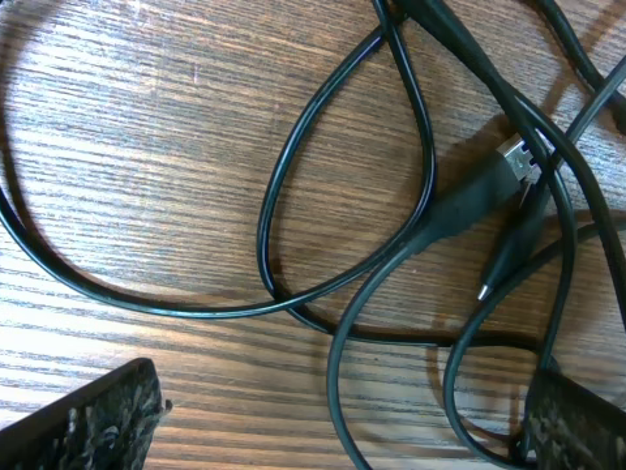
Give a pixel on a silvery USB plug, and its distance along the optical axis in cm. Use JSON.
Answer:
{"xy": [521, 161], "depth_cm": 11.6}

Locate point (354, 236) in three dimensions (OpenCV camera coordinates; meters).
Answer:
(0.013, 0.001, 0.128)

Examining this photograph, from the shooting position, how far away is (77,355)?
5.35 inches

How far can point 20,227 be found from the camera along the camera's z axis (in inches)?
4.67

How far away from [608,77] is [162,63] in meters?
0.119

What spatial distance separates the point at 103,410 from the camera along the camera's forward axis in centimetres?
7.8

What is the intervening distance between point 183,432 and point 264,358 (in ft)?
0.136

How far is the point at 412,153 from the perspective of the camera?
4.69 inches

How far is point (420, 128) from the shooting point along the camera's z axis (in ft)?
0.376

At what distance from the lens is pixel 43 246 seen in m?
0.122

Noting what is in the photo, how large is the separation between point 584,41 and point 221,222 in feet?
0.373

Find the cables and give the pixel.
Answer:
(348, 184)

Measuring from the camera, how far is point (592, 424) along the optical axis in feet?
0.221

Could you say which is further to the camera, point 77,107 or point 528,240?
point 528,240

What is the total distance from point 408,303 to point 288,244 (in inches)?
1.77

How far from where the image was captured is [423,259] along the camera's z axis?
0.434 feet

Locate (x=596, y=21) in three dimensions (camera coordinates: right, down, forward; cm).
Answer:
(7.8, -5.9, 10.9)

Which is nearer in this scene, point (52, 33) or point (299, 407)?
point (52, 33)

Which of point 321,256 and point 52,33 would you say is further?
point 321,256
